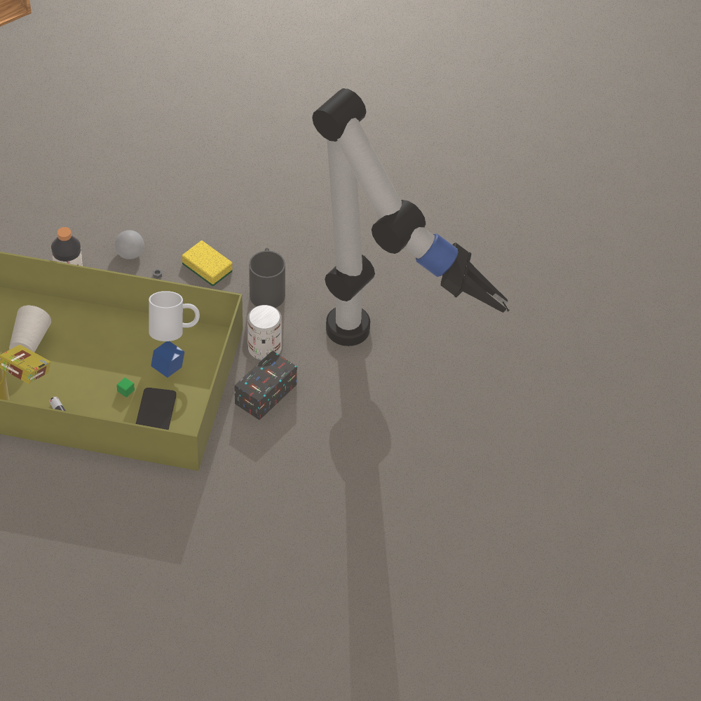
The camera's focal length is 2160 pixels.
Calculate the distance from the spot at pixel (158, 297) to the can at (264, 331). Measure in m.
0.24 m
Estimate the true distance between the box at (266, 385) and the phone at (156, 408). Measure in m.
0.24 m
Depth of the spot at pixel (75, 345) from the viewer? Measure in m.
4.78 m
The box at (266, 385): more than 2.1 m from the lens or not?
yes
So how far away from us is the spot at pixel (272, 679) in this picture? Measure in m.
4.26 m
Length of the straight line joining the spot at pixel (125, 443) and the sponge at (207, 263)? Measure in m.
0.55 m
Is distance camera to the can at (264, 331) smaller than 9 m?
yes
